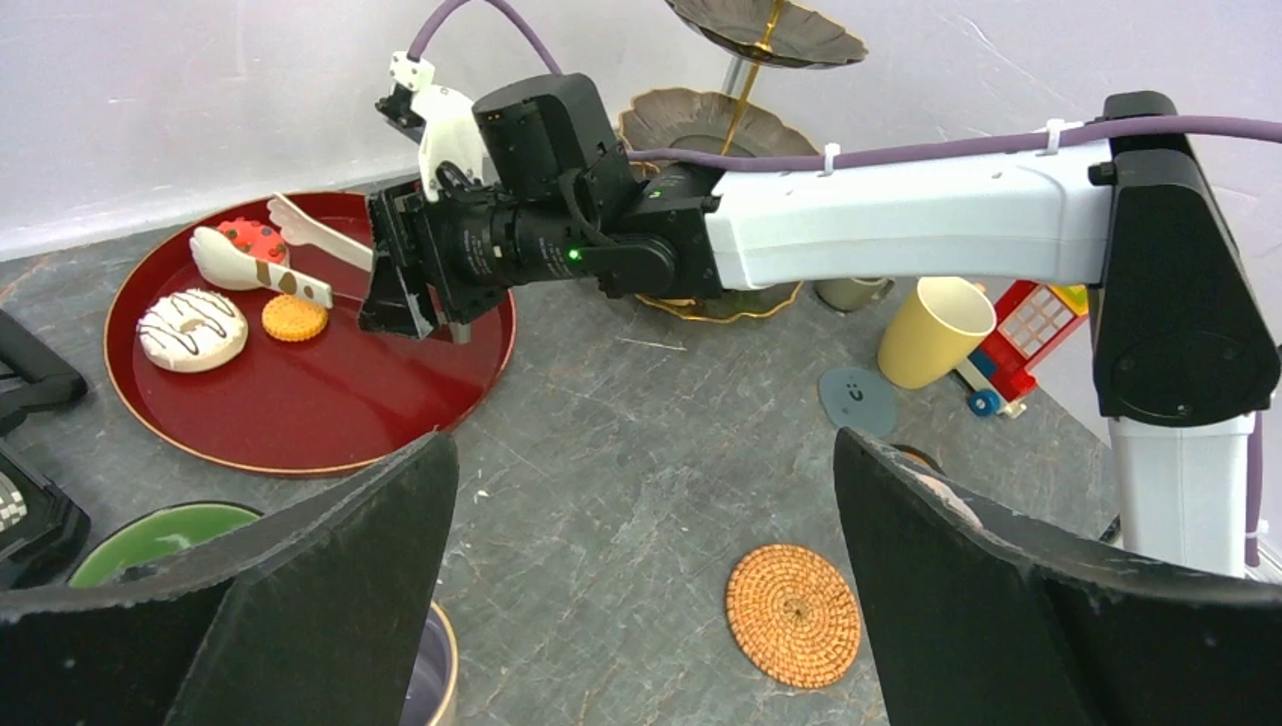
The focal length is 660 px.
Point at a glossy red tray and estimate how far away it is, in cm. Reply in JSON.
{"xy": [313, 404], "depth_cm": 50.3}
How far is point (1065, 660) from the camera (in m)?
0.067
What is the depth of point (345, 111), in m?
0.635
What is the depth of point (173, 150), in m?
0.564
